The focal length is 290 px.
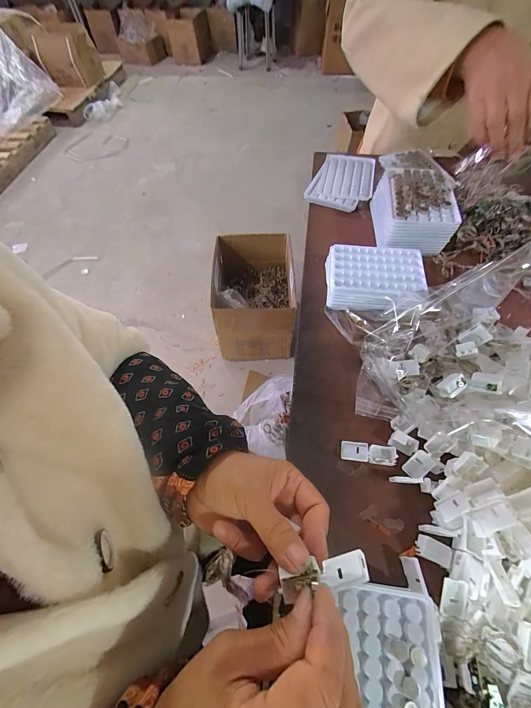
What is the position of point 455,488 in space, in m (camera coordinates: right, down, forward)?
(0.177, 0.126, 0.273)

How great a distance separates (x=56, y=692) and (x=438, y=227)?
562 millimetres

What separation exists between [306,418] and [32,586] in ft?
0.85

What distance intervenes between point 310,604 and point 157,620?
0.14 meters

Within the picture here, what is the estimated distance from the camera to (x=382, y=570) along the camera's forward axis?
0.27 meters

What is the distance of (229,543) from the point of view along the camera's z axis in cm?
20.9

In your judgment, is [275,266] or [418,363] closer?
[418,363]

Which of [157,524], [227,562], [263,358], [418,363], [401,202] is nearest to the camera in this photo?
[227,562]

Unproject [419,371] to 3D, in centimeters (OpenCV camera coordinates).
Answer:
(17.7, 2.0, 33.5)

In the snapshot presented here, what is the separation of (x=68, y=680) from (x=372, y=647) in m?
0.20

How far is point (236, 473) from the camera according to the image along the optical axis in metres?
0.23

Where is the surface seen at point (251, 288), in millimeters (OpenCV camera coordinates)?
(-57, -267, 1203)

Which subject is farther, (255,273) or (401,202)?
(255,273)

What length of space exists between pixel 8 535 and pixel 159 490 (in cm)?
12.9

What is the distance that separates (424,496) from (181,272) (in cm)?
140.5

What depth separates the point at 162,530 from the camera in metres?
0.24

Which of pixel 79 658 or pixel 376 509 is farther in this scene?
pixel 376 509

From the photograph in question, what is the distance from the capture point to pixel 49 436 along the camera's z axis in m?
0.18

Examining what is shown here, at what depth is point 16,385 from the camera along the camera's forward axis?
0.548ft

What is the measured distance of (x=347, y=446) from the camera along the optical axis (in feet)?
1.04

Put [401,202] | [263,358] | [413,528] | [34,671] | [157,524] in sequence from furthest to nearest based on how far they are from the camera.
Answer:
1. [263,358]
2. [401,202]
3. [413,528]
4. [157,524]
5. [34,671]

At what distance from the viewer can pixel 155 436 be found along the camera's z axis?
0.25 metres

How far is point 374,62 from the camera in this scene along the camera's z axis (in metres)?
0.51
